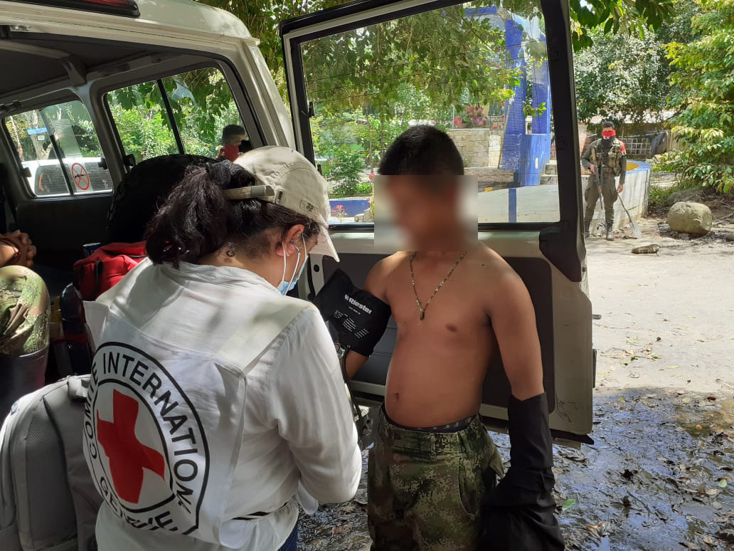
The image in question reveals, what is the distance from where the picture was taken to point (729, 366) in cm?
466

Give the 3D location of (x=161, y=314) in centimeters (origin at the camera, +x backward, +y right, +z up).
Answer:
(-112, -41, -8)

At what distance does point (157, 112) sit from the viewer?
141 inches

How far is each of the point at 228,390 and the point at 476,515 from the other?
1102mm

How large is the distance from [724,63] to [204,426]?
12.7 metres

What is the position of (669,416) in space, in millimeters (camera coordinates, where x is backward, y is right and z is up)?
(-4012, 2135, -991)

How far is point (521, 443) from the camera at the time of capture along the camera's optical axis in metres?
1.69

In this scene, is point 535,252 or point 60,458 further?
point 535,252

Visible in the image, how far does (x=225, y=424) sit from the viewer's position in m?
1.05

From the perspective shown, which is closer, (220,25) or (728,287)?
(220,25)

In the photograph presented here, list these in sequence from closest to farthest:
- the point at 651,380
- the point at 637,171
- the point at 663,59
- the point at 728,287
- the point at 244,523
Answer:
the point at 244,523
the point at 651,380
the point at 728,287
the point at 637,171
the point at 663,59

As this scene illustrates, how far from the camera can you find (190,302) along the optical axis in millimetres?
1128

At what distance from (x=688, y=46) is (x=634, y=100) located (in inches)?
248

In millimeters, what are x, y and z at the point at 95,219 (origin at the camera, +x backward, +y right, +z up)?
(-4379, -2090, 430)

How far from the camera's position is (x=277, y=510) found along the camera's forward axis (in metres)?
1.24

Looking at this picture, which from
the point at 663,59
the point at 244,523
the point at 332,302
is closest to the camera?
the point at 244,523

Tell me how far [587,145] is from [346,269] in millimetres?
10057

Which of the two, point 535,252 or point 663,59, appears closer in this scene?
point 535,252

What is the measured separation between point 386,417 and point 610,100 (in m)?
17.8

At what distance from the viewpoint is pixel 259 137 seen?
2.78 metres

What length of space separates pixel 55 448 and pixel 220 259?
2.38 ft

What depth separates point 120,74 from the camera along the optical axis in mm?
3561

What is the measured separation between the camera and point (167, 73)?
3230 mm
